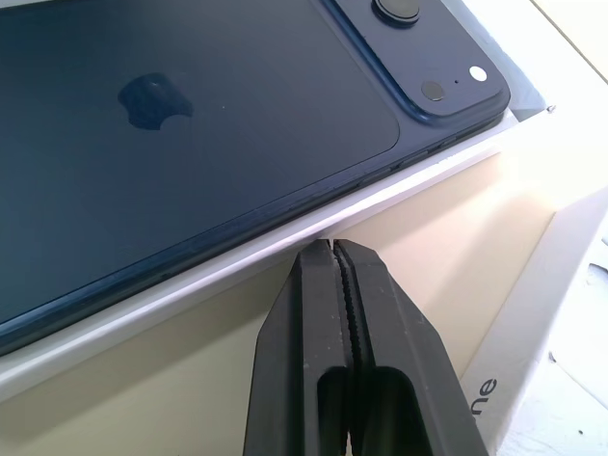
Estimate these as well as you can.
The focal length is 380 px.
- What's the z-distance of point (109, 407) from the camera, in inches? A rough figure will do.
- 3 in
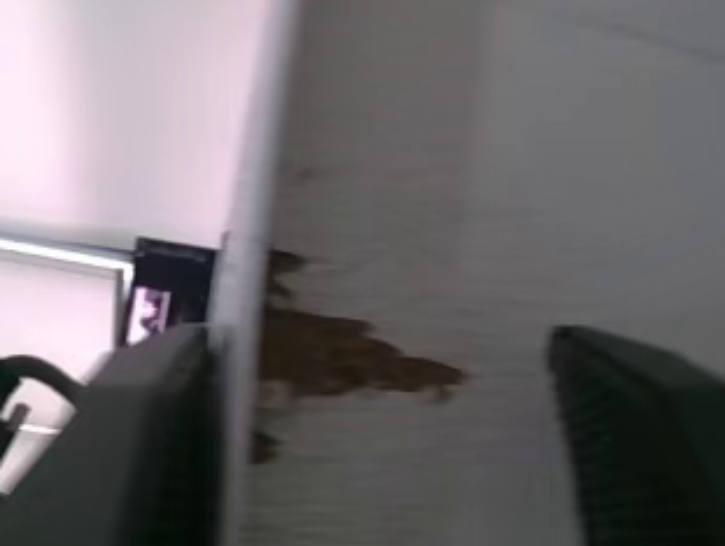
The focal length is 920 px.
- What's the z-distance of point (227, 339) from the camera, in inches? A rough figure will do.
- 4 in
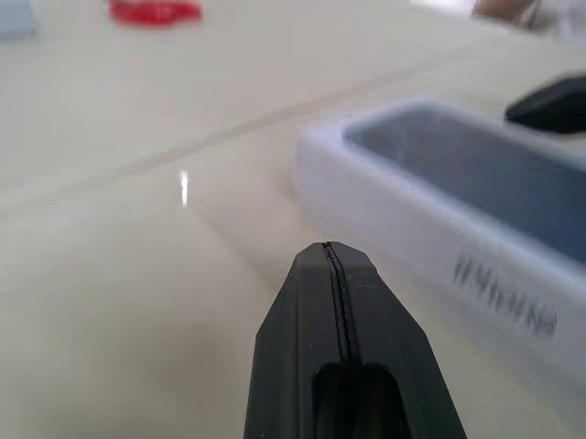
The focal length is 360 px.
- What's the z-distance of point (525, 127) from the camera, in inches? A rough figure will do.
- 7 in
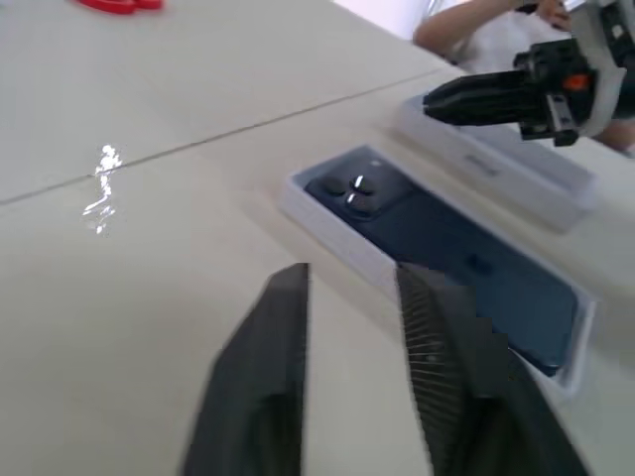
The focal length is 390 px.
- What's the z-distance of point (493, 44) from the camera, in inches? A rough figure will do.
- 35 in
